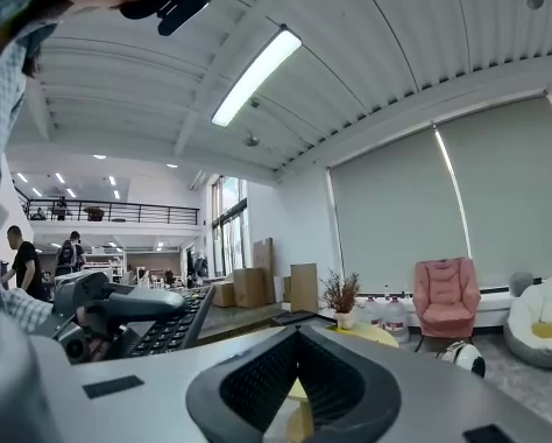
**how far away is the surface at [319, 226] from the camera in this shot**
2.70m, roughly.

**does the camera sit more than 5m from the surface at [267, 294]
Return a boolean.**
False

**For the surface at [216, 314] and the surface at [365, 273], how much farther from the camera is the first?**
0.44m.

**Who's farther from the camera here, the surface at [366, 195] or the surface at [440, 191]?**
The surface at [366, 195].

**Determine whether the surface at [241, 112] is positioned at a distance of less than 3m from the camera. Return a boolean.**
True

